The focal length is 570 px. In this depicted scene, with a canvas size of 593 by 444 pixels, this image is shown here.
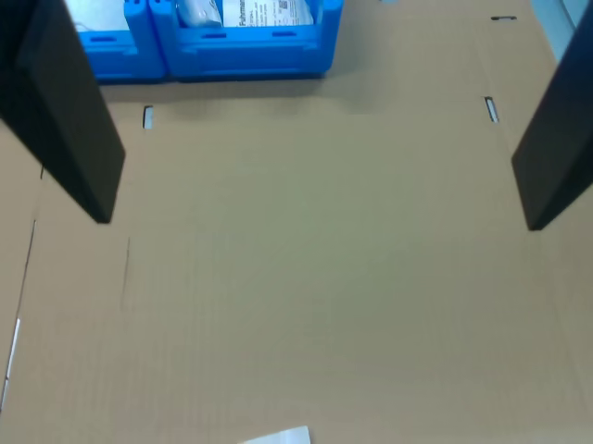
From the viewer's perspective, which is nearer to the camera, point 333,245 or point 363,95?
point 333,245

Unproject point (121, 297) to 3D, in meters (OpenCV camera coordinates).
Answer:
(-0.132, 0.057, 0.428)

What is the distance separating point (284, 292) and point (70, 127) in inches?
13.65

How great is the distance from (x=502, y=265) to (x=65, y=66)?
41.3 cm

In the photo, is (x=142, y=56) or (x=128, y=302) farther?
(x=142, y=56)

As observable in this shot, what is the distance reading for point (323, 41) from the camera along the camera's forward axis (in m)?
0.485

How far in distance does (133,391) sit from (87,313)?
70 millimetres

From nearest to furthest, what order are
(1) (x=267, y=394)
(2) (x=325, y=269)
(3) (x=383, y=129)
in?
(1) (x=267, y=394) → (2) (x=325, y=269) → (3) (x=383, y=129)

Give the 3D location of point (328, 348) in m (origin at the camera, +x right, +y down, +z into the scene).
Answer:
(0.021, 0.092, 0.412)

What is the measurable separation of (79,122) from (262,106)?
43.7 cm

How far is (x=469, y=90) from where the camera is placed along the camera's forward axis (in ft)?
1.784

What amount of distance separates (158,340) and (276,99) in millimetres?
246

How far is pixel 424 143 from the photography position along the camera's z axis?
20.11 inches

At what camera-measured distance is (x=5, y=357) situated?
0.401 metres

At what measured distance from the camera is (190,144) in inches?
19.78

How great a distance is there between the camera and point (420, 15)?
1.941ft

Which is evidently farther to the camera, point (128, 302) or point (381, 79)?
point (381, 79)

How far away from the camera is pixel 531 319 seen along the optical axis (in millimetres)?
428

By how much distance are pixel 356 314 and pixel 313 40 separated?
0.236 m

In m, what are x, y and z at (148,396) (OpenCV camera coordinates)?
(-0.102, 0.120, 0.391)

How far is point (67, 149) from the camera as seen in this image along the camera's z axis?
0.095 metres

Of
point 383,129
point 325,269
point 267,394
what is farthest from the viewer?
point 383,129

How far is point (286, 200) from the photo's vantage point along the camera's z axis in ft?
1.562
